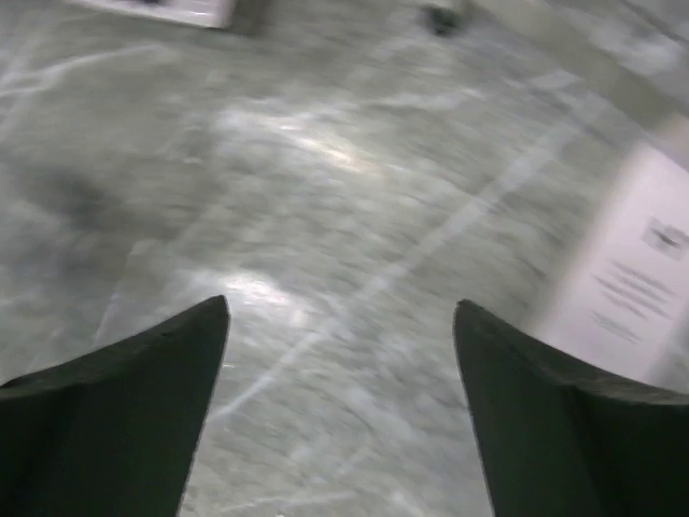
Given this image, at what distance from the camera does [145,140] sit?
0.282 meters

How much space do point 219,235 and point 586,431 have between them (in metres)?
0.248

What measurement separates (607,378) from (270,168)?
227 millimetres

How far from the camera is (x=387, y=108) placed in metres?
0.253

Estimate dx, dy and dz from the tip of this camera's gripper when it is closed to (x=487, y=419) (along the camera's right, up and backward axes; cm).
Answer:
(4.1, -2.5, 3.7)

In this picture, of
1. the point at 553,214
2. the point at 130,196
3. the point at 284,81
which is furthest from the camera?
the point at 130,196

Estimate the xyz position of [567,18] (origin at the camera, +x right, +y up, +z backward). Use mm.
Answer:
(120, 133, -234)

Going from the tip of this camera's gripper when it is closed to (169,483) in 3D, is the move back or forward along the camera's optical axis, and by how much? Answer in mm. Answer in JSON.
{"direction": "back", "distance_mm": 44}

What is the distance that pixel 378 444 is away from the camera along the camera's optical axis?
10.36 inches

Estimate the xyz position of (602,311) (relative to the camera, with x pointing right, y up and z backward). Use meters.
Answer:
(0.122, -0.027, -0.205)

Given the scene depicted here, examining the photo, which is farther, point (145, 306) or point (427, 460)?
point (145, 306)

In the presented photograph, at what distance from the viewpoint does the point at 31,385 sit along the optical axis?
2.89 inches

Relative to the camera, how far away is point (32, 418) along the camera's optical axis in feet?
0.200

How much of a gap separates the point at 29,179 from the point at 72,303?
0.094 metres

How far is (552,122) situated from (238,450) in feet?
0.926

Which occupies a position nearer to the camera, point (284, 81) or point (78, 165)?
point (284, 81)

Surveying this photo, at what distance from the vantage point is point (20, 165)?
300 millimetres

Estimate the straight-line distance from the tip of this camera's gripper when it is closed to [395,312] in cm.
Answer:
11.4

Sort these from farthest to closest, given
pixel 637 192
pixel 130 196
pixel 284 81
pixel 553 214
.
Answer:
pixel 130 196, pixel 284 81, pixel 553 214, pixel 637 192

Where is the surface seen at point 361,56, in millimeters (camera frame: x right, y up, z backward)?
(5, 121, -255)

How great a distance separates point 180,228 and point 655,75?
0.295m

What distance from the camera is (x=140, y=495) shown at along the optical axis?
3.59 inches

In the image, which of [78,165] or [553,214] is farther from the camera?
[78,165]

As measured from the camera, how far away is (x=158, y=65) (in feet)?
0.912

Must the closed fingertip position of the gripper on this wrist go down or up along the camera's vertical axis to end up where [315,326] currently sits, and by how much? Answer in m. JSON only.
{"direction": "down", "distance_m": 0.026}

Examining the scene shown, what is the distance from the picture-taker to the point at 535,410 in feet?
0.271

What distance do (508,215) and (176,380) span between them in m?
0.200
